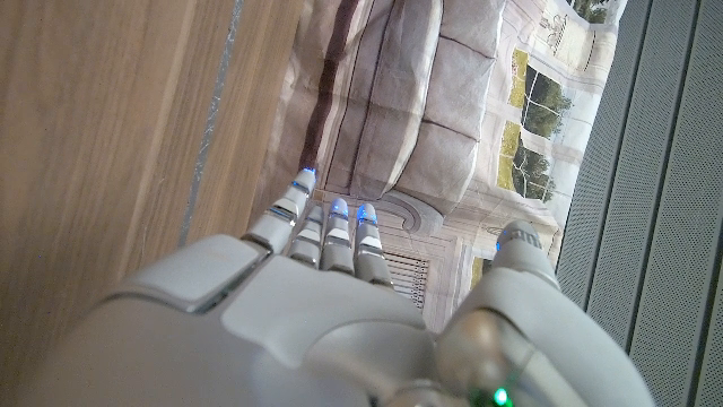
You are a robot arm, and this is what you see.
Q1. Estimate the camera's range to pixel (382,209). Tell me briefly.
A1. Depth: 23.2 inches.

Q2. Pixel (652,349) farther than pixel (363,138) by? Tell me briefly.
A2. Approximately 17.7 inches.

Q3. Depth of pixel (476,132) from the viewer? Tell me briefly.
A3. I'd say 22.3 inches.

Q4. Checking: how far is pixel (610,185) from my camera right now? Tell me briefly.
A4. It's 49.4 inches away.

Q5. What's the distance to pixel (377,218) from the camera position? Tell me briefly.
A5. 23.7 inches, roughly.

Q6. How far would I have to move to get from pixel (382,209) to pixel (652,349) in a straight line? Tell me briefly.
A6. Approximately 49.2 inches.

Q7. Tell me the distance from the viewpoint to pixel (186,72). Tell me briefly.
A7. It's about 9.6 inches away.

